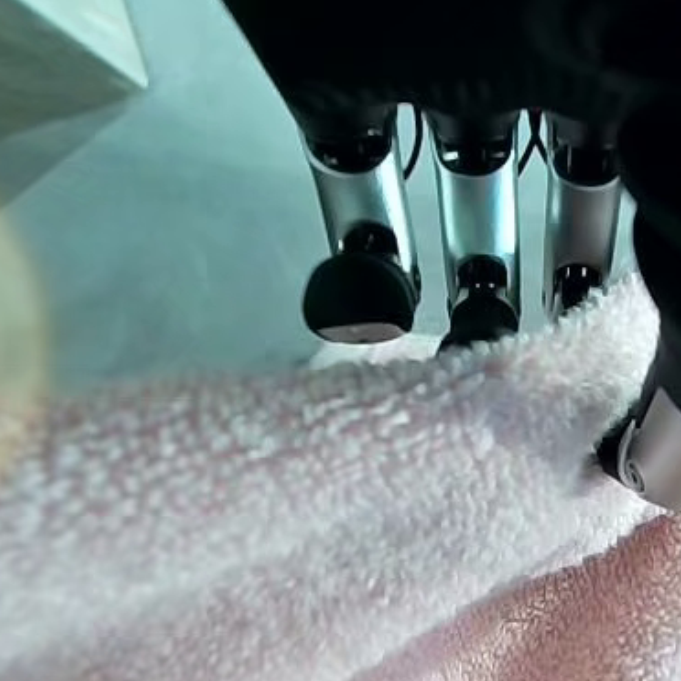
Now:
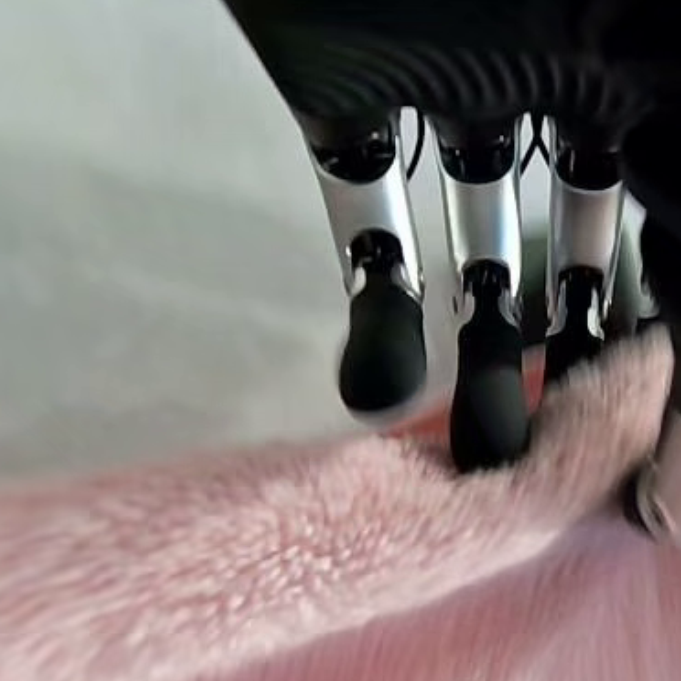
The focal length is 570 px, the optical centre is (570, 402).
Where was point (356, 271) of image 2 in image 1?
moved
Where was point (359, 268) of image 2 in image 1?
moved
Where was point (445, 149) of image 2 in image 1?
on the gripper
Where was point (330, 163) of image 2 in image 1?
on the gripper
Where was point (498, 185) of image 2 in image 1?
on the gripper
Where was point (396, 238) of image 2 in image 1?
on the gripper
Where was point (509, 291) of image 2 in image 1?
on the gripper
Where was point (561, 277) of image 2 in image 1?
on the gripper
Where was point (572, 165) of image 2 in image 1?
on the gripper
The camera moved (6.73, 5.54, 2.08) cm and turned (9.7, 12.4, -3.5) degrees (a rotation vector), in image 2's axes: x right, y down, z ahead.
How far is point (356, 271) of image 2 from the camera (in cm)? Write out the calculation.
Match in image 1: it moved, so can't triangulate
Depth ≈ 13.1 cm
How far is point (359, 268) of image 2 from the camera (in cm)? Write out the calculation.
Match in image 1: it moved, so can't triangulate
Depth ≈ 13.0 cm
